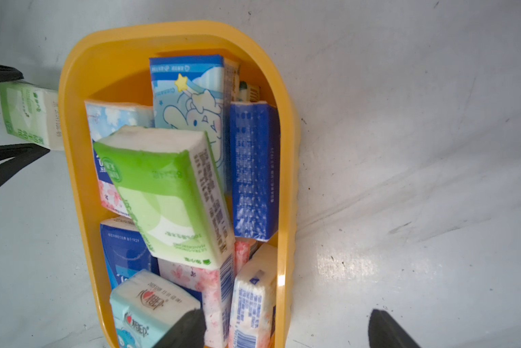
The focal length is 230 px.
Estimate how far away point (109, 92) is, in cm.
16.2
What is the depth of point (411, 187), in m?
0.15
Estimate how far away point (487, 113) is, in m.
0.13
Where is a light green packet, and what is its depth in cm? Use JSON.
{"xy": [158, 163], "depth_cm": 10.3}
